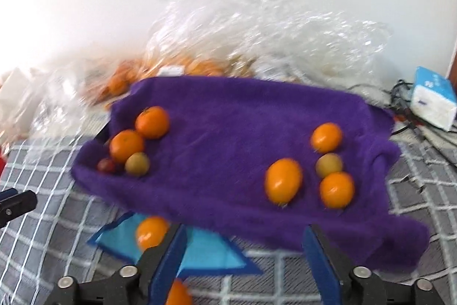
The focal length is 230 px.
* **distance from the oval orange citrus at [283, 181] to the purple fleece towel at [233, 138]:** 9.7 centimetres
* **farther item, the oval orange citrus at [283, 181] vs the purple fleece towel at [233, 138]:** The purple fleece towel
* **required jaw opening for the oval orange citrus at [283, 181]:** 3.4 centimetres
